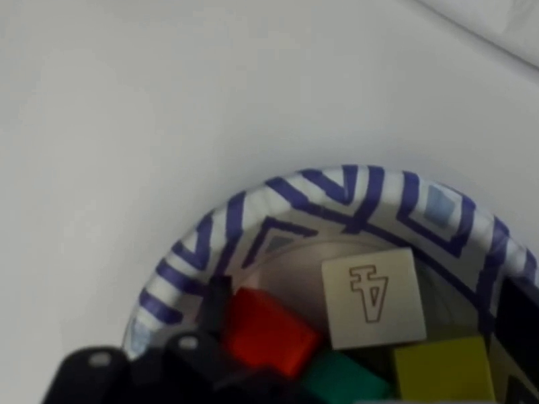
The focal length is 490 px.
The small pale cube at (x=374, y=306) and the small yellow block at (x=443, y=367) sit about 33 mm from each other.
The width across the small pale cube at (x=374, y=306) works out to 33 mm.
The z-distance from the camera to the small yellow block at (x=443, y=367) is 175 mm.
